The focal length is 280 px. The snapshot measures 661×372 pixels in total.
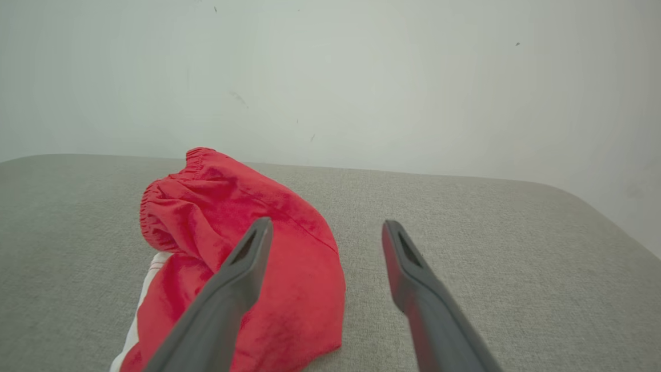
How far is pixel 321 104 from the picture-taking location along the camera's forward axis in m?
0.578

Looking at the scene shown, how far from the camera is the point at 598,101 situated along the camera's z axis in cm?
51.3

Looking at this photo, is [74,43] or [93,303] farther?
[74,43]

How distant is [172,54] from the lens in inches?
22.13

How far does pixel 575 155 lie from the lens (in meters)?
0.564

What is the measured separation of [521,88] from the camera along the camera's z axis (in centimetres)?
52.0

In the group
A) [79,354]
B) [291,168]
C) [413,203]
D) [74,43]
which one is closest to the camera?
[79,354]

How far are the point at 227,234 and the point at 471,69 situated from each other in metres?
0.516

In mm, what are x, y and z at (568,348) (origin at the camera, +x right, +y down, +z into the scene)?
(164, 112, 188)

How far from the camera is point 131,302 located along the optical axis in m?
0.207

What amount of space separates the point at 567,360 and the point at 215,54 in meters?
0.657

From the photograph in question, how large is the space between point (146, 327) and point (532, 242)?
0.344m

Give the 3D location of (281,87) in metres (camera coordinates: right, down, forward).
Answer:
(-0.101, -0.200, 0.569)

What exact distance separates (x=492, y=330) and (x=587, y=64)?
1.809ft

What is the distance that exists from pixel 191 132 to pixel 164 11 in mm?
240

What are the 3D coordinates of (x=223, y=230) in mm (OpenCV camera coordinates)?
(-83, 34, 216)

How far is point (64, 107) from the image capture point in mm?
650

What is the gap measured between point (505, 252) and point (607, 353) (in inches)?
4.01

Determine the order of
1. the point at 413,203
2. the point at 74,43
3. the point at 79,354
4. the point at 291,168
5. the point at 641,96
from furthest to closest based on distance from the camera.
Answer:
the point at 74,43
the point at 641,96
the point at 291,168
the point at 413,203
the point at 79,354

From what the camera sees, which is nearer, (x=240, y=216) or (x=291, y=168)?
(x=240, y=216)

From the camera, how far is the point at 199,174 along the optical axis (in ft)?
0.748

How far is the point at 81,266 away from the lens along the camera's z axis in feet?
0.770

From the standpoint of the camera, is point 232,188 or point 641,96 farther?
point 641,96
